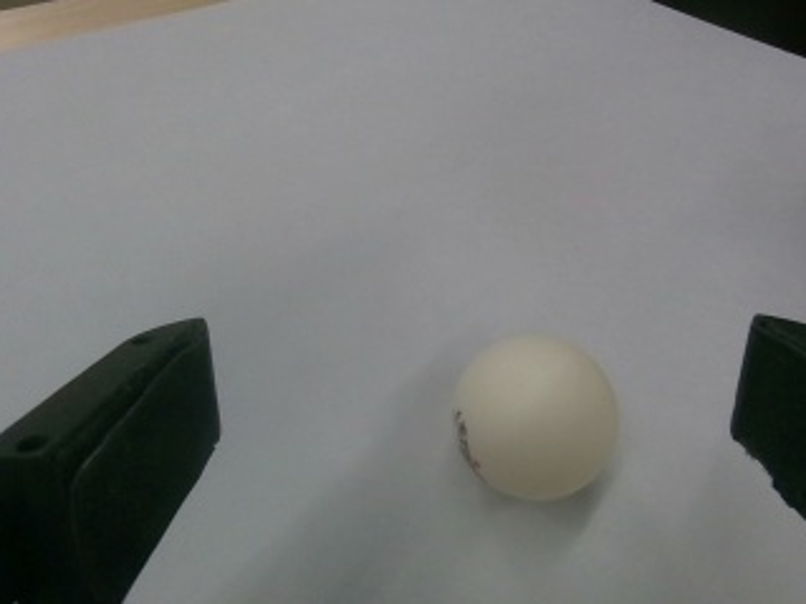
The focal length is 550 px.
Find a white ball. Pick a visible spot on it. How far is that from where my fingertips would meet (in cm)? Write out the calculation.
Where the fingertips would meet: at (466, 340), depth ≈ 11.4 cm
White ball: at (536, 403), depth ≈ 12.2 cm
Forward = object depth - fingertip depth = 12.2 - 11.4 = 0.8 cm
Right of the fingertips ≈ 1.6 cm
Down from the fingertips ≈ 1.5 cm
Distance = √(forward² + right² + down²) = √(0.8² + 1.6² + 1.5²) = 2.3 cm
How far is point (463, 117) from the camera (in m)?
0.27
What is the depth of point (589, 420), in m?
0.12
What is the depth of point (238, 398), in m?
0.16
